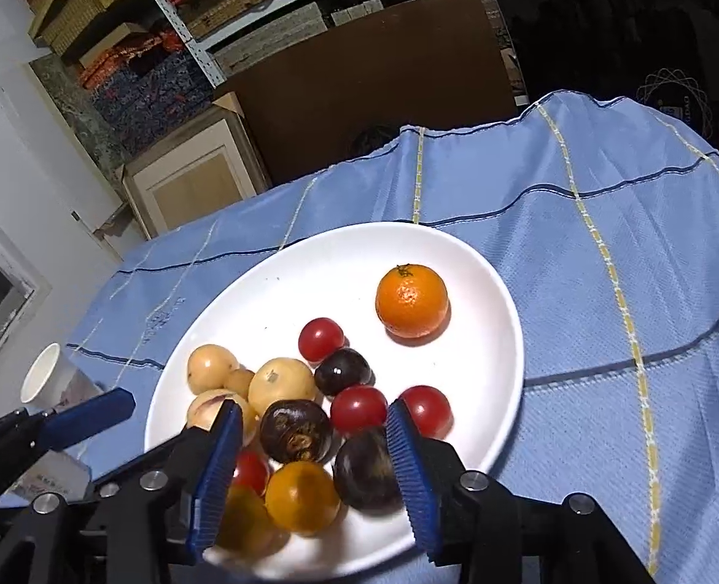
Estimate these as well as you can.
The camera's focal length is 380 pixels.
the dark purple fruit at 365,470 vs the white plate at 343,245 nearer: the dark purple fruit
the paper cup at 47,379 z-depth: 10.1 in
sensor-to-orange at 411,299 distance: 8.6 in
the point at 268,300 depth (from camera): 12.4 in
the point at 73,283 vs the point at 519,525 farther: the point at 73,283
